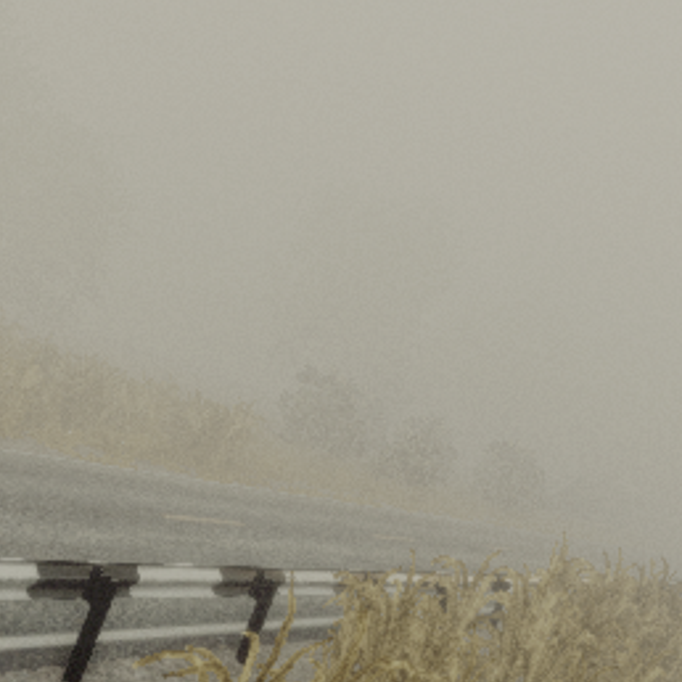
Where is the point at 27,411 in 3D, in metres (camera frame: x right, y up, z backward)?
(-6.56, -1.66, -20.60)

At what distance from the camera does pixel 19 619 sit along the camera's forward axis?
25.8ft

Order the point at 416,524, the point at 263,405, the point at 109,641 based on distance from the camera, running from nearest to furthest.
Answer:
the point at 109,641, the point at 416,524, the point at 263,405

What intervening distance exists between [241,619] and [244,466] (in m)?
15.8

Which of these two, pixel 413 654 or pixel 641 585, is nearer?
pixel 413 654

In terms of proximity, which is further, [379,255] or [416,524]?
[379,255]

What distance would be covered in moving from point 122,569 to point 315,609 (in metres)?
4.03

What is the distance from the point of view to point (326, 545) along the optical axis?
15.2 meters

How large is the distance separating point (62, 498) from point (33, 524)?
6.06ft

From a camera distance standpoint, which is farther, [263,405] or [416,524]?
[263,405]

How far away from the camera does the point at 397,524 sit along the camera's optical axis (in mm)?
21267

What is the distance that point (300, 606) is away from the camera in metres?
11.0

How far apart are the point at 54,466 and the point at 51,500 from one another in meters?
2.96

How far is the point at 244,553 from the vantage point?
12.7 metres

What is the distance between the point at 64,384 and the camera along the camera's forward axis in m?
23.3

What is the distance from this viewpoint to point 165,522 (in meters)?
13.1

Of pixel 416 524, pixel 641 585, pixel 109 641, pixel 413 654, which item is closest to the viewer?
pixel 413 654
